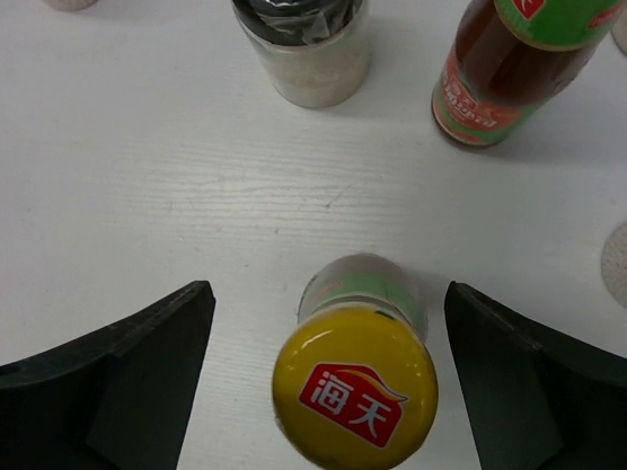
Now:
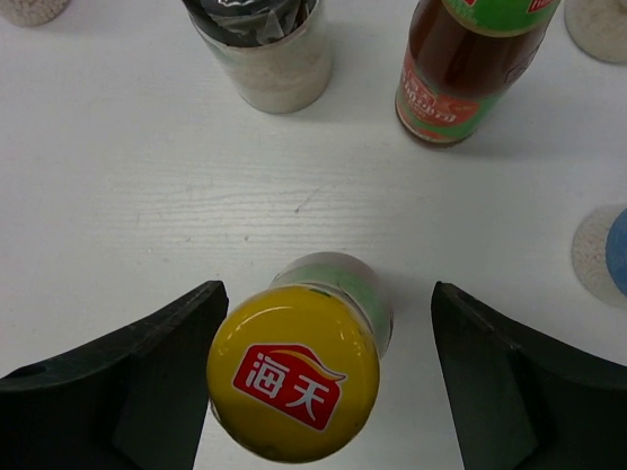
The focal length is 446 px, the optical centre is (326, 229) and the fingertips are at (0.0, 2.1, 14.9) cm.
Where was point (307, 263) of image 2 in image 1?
[347, 268]
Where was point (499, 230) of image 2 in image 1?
[528, 234]
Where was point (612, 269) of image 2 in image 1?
out of view
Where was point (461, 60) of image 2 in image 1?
[509, 69]
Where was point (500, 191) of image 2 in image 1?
[532, 195]
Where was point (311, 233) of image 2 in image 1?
[341, 229]
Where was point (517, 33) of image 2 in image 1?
[572, 48]
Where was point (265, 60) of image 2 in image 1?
[307, 58]
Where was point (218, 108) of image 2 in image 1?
[253, 100]
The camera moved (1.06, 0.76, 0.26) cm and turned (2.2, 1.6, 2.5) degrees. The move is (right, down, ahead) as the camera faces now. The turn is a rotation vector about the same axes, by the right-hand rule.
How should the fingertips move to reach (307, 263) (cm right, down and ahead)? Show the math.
In image 1: (347, 268)
Lens distortion: small
With the camera's turn undone = (347, 268) rotated by (-2.2, -1.6, -2.5) degrees = (337, 285)
Parallax in x = 337 - 307 = 30 px
Pixels from centre = 337 - 326 = 11 px
Depth = (focal length * move right - pixels from centre * move ahead) / parallax = (446 * 1.06 - 11 * 0.26) / 30 = (472.76 - 2.86) / 30 = 469.9 / 30 = 15.7 cm
Right of the camera = (x - centre x) * depth / focal length = (307 - 326) * 15.7 / 446 = -0.7 cm
Down from the camera = (y - centre y) * depth / focal length = (263 - 229) * 15.7 / 446 = 1.2 cm
From the fingertips = (right, down, depth) - fingertips = (-0.7, 1.2, 15.7) - (0.0, 2.1, 14.9) = (-0.7, -0.9, 0.8) cm
Between the fingers? maybe
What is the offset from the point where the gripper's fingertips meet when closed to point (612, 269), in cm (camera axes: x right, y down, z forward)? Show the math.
In image 1: out of view, so can't triangulate
Depth by eye ~ 21.8 cm
Right of the camera ~ 14.2 cm
Down from the camera ~ 2.0 cm
From the fingertips = (right, down, depth) - fingertips = (14.2, 2.0, 21.8) - (0.0, 2.1, 14.9) = (14.2, -0.1, 6.9) cm
Between the fingers? no
